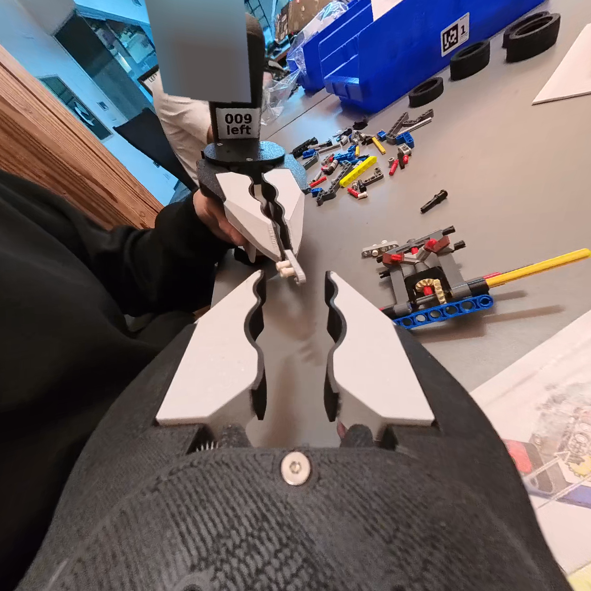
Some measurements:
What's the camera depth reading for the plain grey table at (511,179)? It's about 7.7 inches away.
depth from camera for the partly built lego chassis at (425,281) Close to 6.4 inches.
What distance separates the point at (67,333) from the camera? Around 8.1 inches.
